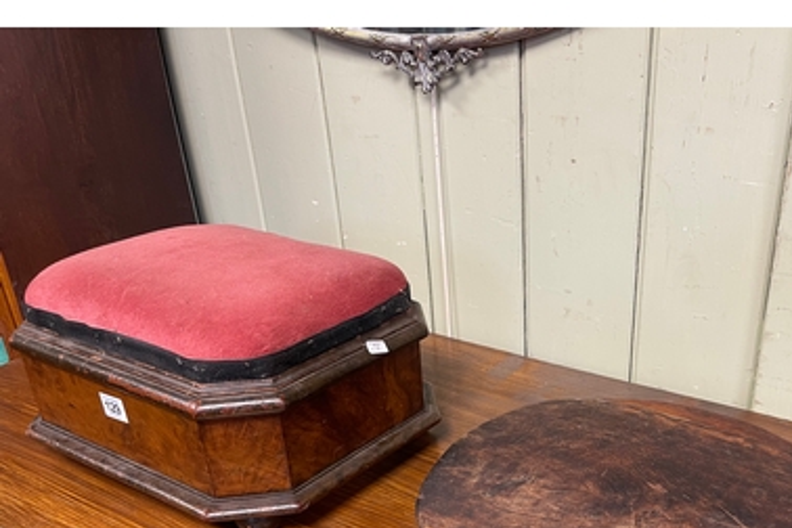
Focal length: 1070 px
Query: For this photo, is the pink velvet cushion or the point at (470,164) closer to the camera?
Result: the pink velvet cushion
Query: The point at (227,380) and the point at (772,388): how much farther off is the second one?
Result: roughly 28.9 centimeters
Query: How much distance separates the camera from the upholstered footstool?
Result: roughly 81.3 centimeters
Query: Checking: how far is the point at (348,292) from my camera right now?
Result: roughly 89.0 centimeters
